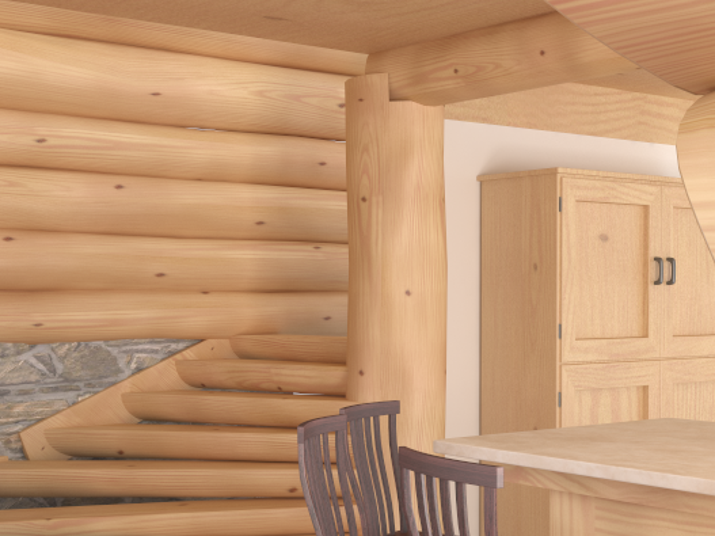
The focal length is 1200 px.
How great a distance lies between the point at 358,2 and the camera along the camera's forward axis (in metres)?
5.56

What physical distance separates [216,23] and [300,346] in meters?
2.14

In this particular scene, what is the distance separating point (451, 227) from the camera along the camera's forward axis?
7093 mm

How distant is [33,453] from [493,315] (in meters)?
2.78

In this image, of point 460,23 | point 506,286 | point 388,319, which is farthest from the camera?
point 506,286

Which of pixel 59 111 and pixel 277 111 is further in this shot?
pixel 277 111

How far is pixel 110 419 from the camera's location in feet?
23.1

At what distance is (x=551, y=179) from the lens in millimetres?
6835

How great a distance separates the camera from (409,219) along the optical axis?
6.62m

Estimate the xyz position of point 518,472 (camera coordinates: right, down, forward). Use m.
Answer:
(0.47, 0.60, 3.60)

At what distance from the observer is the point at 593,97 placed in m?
7.93

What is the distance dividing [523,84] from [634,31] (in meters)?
4.75

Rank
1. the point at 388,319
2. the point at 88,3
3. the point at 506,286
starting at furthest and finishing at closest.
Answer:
the point at 506,286 > the point at 388,319 > the point at 88,3

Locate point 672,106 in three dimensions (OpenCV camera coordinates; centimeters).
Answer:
(211, -109, 846)

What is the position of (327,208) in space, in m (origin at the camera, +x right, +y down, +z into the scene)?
(-0.20, -0.39, 8.00)

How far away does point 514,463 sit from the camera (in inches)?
137

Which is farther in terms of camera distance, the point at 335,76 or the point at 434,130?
the point at 335,76

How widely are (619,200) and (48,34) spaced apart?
342cm

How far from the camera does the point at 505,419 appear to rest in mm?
7059

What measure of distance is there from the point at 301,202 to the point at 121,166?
1.32m

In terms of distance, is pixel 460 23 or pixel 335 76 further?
pixel 335 76

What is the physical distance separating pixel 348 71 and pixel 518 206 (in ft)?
6.08

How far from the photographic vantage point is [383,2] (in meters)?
5.57
